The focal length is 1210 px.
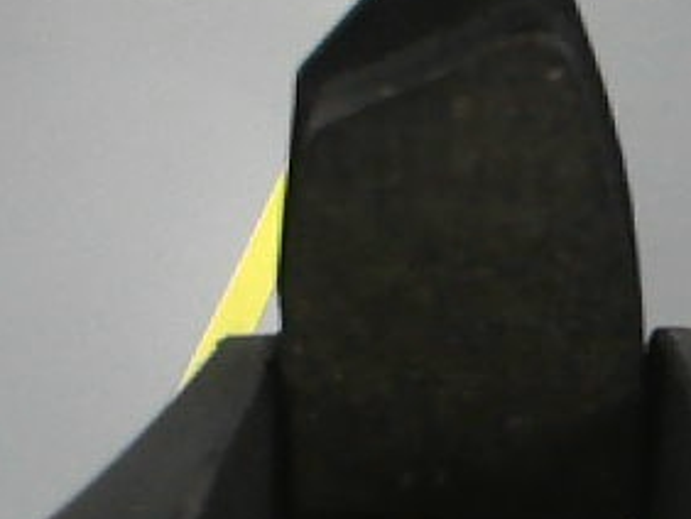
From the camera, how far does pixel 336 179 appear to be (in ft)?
0.417

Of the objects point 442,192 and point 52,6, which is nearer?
point 442,192

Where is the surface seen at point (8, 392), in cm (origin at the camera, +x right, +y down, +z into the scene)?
(-36.9, 14.4, 141.4)

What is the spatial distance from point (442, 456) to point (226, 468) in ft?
0.132

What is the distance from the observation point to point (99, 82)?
178.3cm

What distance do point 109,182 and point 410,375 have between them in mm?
1544

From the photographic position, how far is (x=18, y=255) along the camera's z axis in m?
1.557

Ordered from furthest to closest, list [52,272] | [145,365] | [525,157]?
[52,272]
[145,365]
[525,157]

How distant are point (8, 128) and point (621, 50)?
884 mm

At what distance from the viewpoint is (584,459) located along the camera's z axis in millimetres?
132

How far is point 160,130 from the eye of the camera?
1.702m

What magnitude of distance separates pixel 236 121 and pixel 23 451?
21.79 inches

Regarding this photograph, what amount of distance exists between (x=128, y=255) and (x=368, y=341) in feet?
4.724

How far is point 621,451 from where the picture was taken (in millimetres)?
130

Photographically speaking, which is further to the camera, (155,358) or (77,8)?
(77,8)

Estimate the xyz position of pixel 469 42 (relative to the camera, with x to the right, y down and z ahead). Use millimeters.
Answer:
(13, -23, 124)

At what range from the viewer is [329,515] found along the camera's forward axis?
134 millimetres

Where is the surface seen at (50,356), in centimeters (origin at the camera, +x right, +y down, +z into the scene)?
(-33.3, 10.7, 144.5)

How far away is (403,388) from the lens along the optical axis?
5.10 inches

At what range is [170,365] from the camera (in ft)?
4.654

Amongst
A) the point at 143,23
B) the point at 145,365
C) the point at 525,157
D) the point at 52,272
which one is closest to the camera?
the point at 525,157

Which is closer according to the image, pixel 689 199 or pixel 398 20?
pixel 398 20

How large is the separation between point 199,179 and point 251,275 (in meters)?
0.196
